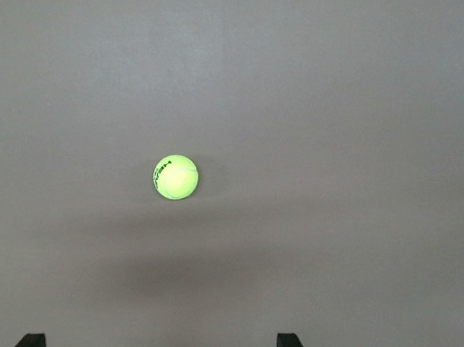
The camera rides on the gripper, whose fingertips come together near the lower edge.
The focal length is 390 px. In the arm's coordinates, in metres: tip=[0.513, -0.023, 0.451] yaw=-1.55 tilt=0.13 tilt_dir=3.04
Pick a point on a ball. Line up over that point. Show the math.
Ball: pixel (176, 172)
Going straight down, the gripper lands at: (184, 175)
Offset right in the picture ≈ -0.011 m
Offset up in the picture ≈ 0.003 m
Picture right, in the arm's axes = (cos(yaw), sin(yaw)) = (cos(-1.55), sin(-1.55)) = (0.021, -1.000)
Picture up, in the arm's axes = (-sin(yaw), cos(yaw)) = (1.000, 0.021)
Move = offset right × picture right + offset up × picture up = -0.011 × (0.021, -1.000) + 0.003 × (1.000, 0.021) = (0.003, 0.011) m
New position = tip + move = (0.513, -0.023) + (0.003, 0.011) = (0.516, -0.012) m
Length of the move = √(0.003² + 0.011²) = 0.011 m
Lined up before moving (within 0.02 m)? 0.011 < 0.02, so yes
